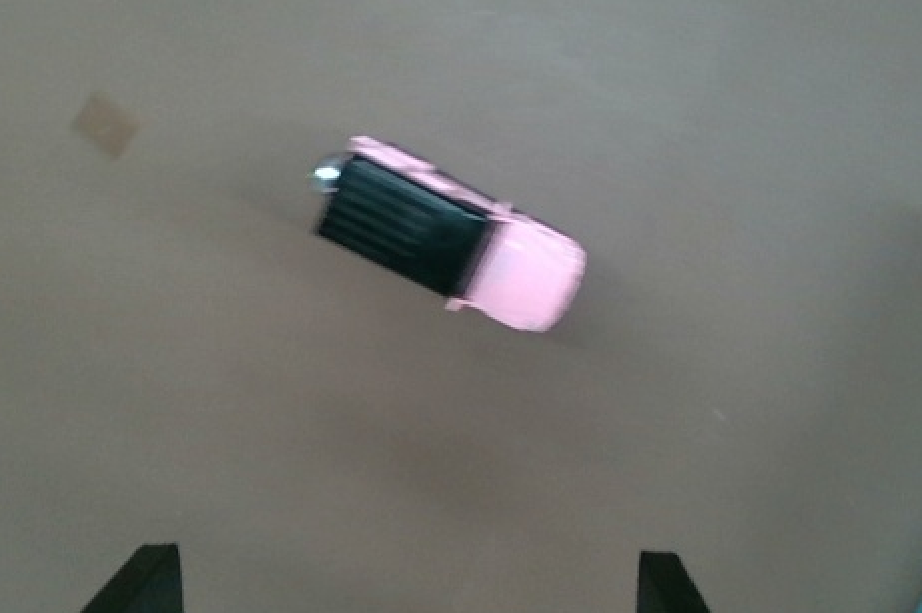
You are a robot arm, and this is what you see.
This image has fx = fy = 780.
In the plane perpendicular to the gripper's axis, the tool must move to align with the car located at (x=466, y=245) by 0.012 m to the right and 0.057 m up.
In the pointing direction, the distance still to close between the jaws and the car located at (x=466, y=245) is 0.186 m.
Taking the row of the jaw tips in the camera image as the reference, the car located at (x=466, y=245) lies above it.
